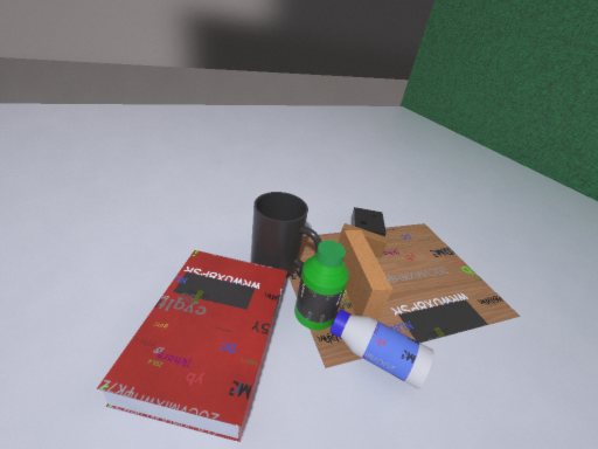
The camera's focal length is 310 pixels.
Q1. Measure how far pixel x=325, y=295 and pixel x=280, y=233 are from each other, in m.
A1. 0.094

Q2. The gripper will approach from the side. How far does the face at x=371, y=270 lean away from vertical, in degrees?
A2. 89

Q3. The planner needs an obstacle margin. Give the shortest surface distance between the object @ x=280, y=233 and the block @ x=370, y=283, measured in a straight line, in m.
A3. 0.041

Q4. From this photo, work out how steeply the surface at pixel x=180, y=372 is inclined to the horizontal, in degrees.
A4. 0

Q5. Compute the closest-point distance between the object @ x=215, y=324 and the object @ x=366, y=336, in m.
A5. 0.065

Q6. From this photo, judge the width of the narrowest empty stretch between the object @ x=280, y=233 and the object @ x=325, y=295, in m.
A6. 0.015

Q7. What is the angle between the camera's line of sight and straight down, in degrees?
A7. 54

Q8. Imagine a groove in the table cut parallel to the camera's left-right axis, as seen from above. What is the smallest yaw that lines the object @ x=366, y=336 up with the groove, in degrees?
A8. 29

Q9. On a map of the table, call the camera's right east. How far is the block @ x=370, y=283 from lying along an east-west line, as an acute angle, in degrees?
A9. 80

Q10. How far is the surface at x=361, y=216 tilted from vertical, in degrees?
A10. 89

